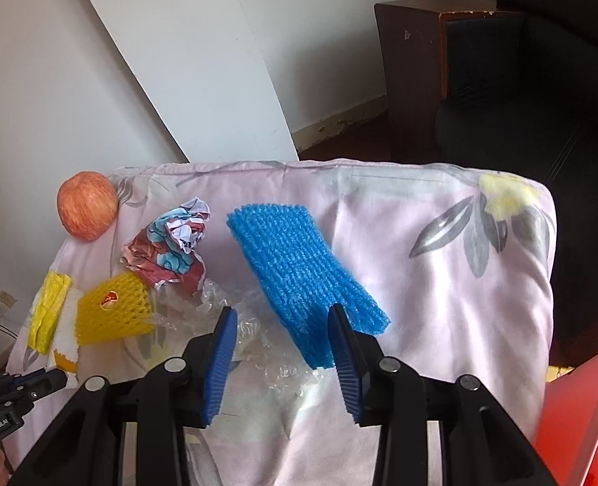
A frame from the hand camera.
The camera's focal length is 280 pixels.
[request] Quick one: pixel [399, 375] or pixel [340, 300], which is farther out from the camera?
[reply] Pixel [340, 300].
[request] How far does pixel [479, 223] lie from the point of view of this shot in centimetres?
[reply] 16.0 centimetres.
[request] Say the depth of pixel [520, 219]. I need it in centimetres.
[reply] 14.2 centimetres.
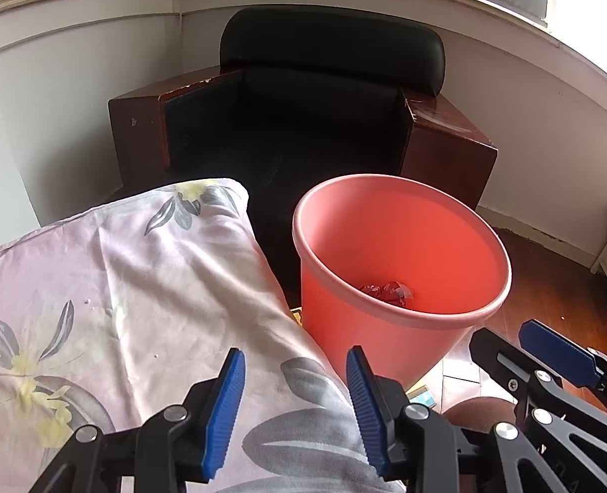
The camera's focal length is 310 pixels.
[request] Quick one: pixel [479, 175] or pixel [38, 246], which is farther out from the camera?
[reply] Pixel [479, 175].
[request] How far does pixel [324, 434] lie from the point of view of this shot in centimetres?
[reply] 16.1 centimetres.
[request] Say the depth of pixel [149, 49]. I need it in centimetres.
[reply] 102.5 centimetres.
